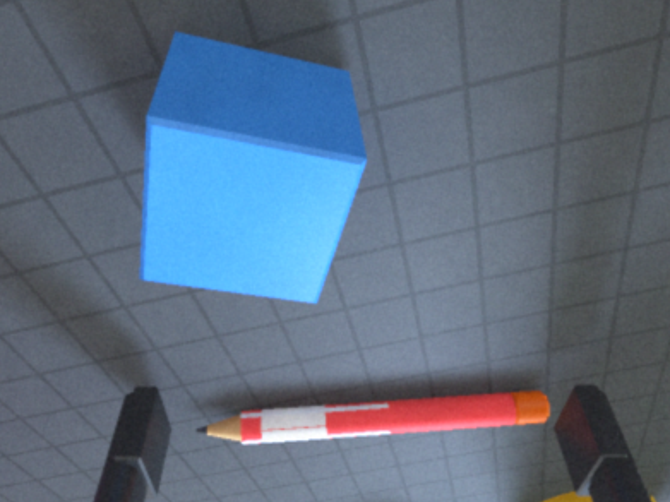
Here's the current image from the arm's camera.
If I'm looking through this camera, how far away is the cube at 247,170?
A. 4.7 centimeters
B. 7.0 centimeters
B
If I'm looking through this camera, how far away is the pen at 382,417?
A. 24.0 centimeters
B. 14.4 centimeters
B
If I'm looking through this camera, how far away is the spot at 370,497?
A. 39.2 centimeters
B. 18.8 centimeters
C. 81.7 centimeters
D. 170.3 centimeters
B
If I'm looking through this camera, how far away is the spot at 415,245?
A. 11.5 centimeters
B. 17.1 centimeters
A
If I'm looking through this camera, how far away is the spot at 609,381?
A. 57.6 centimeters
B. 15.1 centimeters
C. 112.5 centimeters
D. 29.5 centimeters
B
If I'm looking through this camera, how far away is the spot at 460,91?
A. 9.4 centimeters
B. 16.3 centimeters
A
